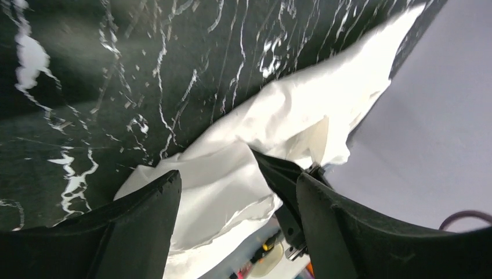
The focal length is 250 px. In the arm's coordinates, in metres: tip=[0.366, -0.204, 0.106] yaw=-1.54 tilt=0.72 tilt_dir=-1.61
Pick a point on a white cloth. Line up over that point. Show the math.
White cloth: at (294, 122)
Where the gripper would land: (163, 96)
Error right in the picture ≈ 0.124 m
Error up in the picture ≈ -0.087 m
Picture right, in the arm's axes = (cos(yaw), sin(yaw)) = (cos(-1.54), sin(-1.54)) = (0.031, -1.000)
Picture up, in the arm's axes = (-sin(yaw), cos(yaw)) = (1.000, 0.031)
Move = error right * picture right + error up * picture up = 0.124 * (0.031, -1.000) + (-0.087) * (1.000, 0.031) = (-0.083, -0.127) m
Target = tip + move = (0.366, -0.204) + (-0.083, -0.127) = (0.283, -0.331) m
Length of the move = sqrt((-0.083)^2 + (-0.127)^2) = 0.152 m
Already lined up (within 0.02 m)? 0.152 >= 0.02, so no
